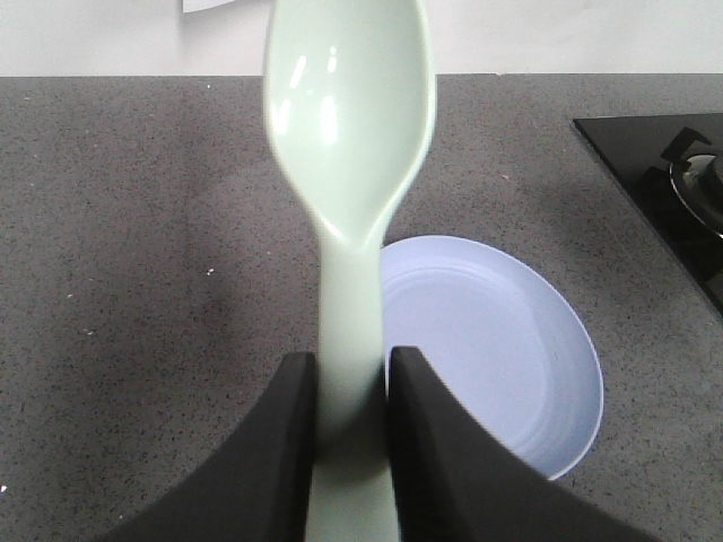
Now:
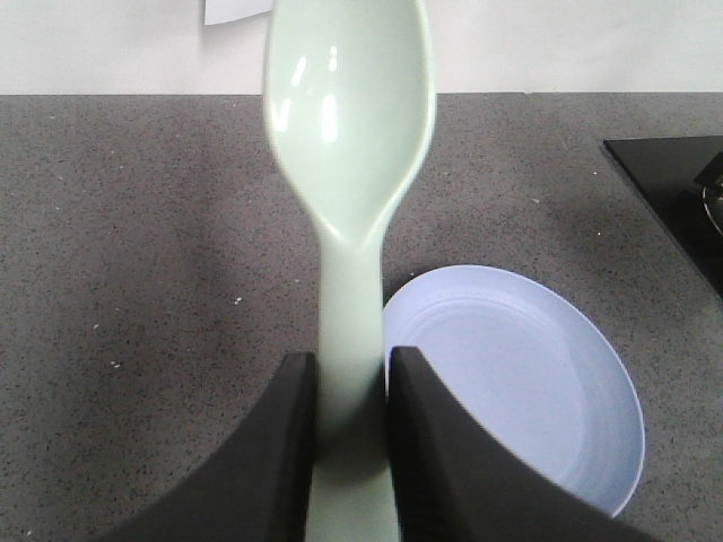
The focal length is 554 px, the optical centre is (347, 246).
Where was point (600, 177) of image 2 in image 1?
[569, 154]
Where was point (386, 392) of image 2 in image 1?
on the gripper
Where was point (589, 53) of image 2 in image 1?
[558, 34]
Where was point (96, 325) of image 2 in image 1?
[70, 295]
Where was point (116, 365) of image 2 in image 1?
[90, 332]
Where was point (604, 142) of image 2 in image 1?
[575, 121]
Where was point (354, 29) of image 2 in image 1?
moved
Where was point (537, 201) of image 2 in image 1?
[506, 177]
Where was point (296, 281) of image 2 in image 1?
[268, 253]
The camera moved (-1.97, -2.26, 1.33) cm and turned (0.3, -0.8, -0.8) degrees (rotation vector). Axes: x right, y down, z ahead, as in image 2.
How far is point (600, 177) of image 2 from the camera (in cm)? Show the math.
Match in image 1: (569, 154)
Lens distortion: small
Without the rotation = (569, 154) rotated by (-0.3, 0.8, 0.8) degrees = (579, 160)
Shift in x = 579 − 600 = -21 px
Pixels from centre = 579 − 347 = 232 px
Depth = (focal length × move right − pixels from centre × move ahead) / shift = (554 × (-1.97) − 232 × 1.33) / (-21) = (-1091.38 − 308.56) / (-21) = -1399.94 / (-21) = 66.7 cm
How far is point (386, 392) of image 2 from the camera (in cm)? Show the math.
Match in image 1: it moves with the camera, so can't triangulate
Depth by eye ≈ 9.5 cm
